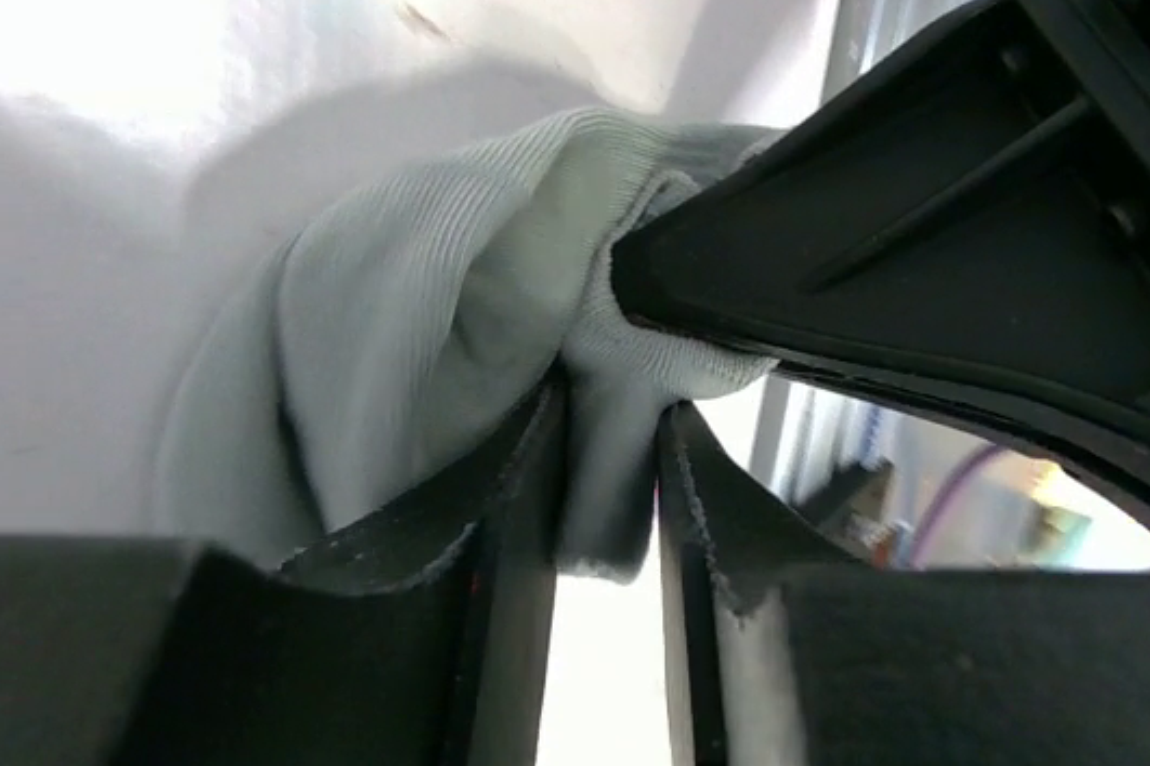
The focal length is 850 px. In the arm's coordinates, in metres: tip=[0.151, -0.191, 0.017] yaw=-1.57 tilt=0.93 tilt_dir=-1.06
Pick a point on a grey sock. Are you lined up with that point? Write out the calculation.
Grey sock: at (393, 323)
Spot straight below the gripper: (557, 376)
Gap right in the image ≈ -0.041 m
Gap up in the image ≈ 0.033 m
Image right, in the arm's axes = (cos(yaw), sin(yaw)) = (cos(-1.57), sin(-1.57)) = (0.001, -1.000)
Image up, in the arm's axes = (-sin(yaw), cos(yaw)) = (1.000, 0.001)
Move = gap right × image right + gap up × image up = -0.041 × (0.001, -1.000) + 0.033 × (1.000, 0.001) = (0.033, 0.041) m
Target = tip + move = (0.151, -0.191) + (0.033, 0.041) = (0.184, -0.150) m
Distance to move = √(0.033² + 0.041²) = 0.053 m
Lined up (within 0.02 m)? 0.053 ≥ 0.02, so no
